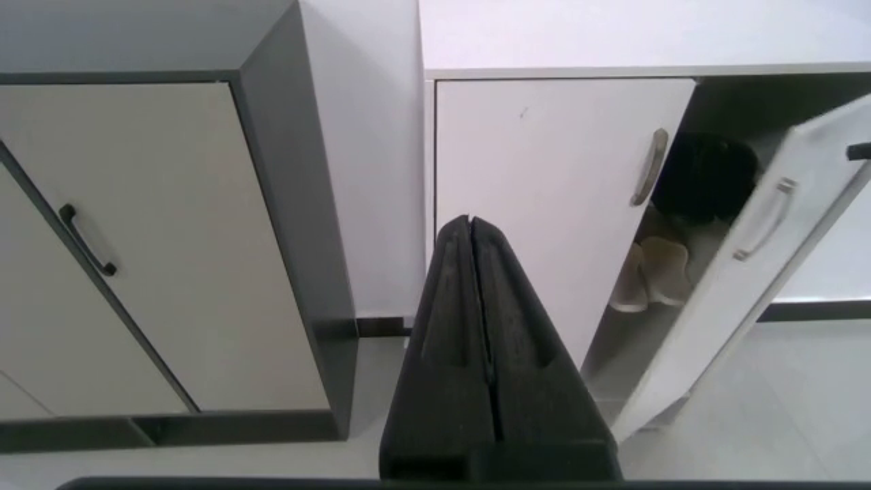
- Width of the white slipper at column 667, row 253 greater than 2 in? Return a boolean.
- true
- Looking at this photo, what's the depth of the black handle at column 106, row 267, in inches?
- The black handle at column 106, row 267 sits about 22.0 in away.
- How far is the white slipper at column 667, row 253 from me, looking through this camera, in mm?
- Maybe 796 mm.
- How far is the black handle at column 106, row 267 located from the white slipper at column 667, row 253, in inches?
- 34.1 in
